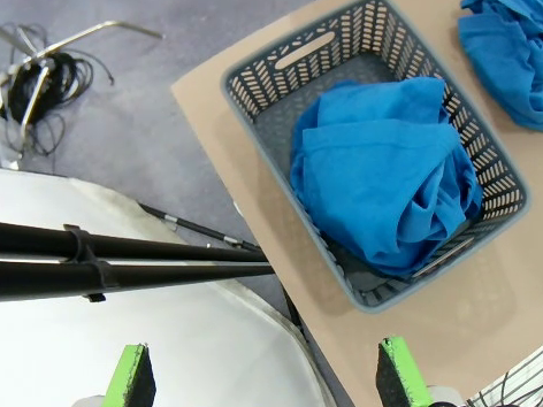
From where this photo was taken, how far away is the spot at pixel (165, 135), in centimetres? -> That's 157.4 centimetres.
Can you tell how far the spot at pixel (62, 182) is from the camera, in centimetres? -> Looks like 146.2 centimetres.
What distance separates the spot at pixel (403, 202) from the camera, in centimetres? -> Estimated at 35.0 centimetres.
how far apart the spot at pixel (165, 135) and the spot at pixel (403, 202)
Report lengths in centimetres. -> Around 135.9 centimetres, point to point.
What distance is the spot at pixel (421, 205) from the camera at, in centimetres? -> The camera is 35.3 centimetres from the spot at pixel (421, 205).
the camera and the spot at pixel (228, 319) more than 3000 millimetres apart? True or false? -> false
